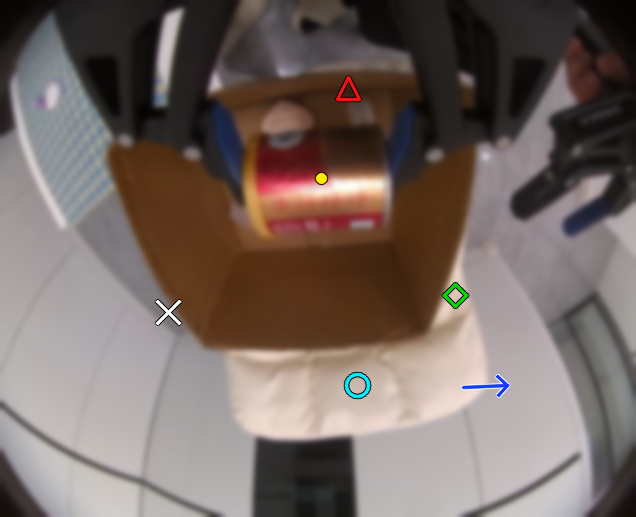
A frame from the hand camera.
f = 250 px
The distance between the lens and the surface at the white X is 127 cm.
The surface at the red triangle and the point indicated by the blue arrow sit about 89 cm from each other.
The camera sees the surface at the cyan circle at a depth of 42 cm.
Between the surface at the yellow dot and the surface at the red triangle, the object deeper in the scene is the surface at the red triangle.
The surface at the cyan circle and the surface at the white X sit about 129 cm from each other.
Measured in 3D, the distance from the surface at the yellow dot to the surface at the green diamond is 38 cm.
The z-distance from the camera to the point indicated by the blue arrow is 54 cm.
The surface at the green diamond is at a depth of 38 cm.
